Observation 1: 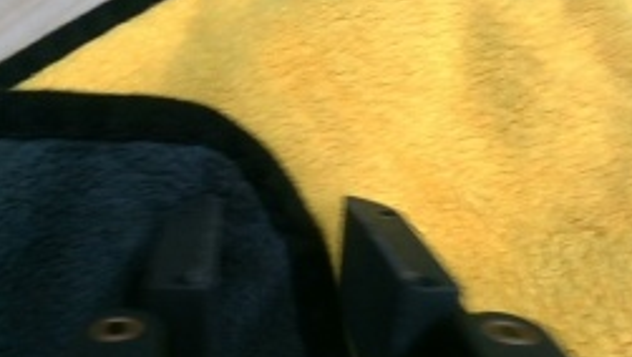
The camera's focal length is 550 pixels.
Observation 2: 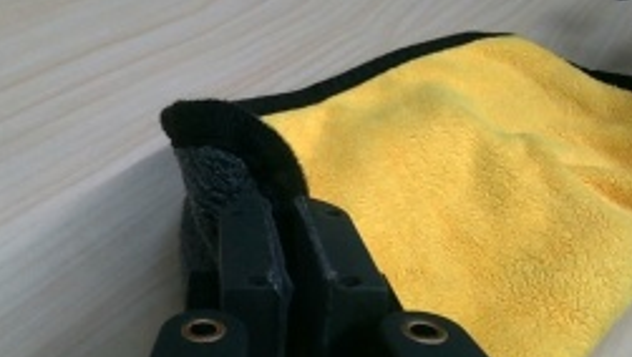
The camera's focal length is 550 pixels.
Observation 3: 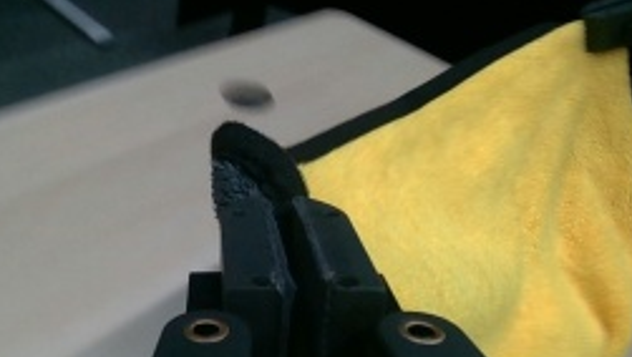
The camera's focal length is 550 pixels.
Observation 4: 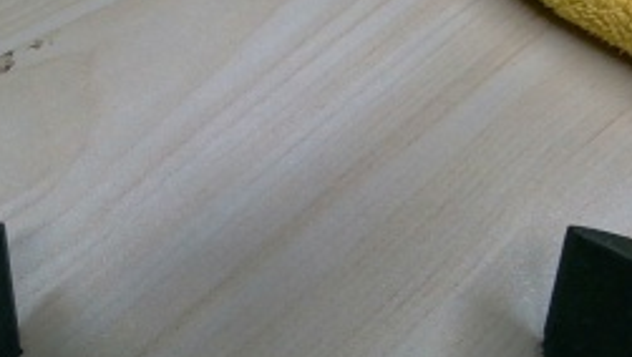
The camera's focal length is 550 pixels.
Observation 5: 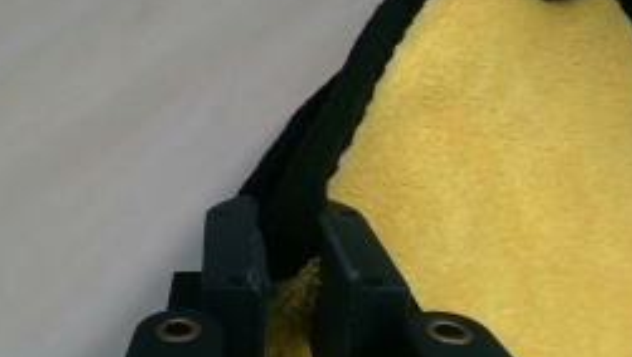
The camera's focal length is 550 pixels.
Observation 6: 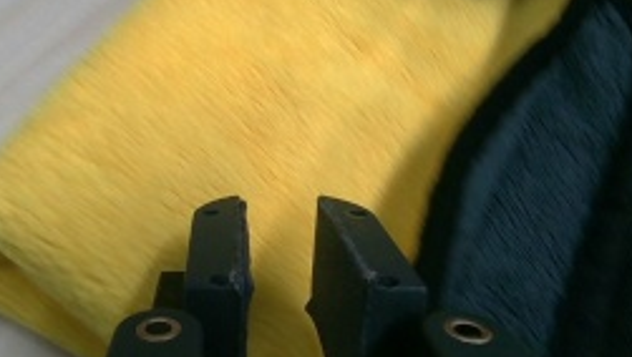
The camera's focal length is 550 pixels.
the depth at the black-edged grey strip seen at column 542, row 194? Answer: 16.1 cm
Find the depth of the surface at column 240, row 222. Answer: 9.2 cm
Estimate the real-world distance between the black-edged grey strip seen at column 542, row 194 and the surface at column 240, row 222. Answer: 10.1 cm
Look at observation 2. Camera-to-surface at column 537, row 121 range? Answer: 31.9 cm
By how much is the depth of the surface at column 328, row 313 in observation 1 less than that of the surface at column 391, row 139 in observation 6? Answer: 6.9 cm
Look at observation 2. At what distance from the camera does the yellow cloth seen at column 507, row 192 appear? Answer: 24.5 cm
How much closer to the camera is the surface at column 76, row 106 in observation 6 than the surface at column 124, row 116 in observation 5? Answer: 9.2 cm
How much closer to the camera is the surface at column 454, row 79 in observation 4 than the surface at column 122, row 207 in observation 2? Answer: 6.2 cm
